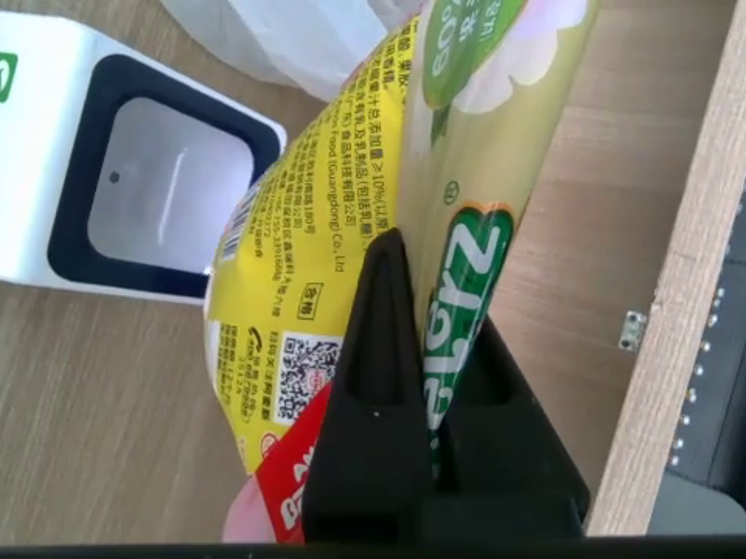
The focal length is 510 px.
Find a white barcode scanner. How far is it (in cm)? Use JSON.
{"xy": [100, 180], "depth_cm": 18.6}
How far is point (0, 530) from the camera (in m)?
0.247
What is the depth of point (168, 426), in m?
0.316
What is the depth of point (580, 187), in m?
0.434
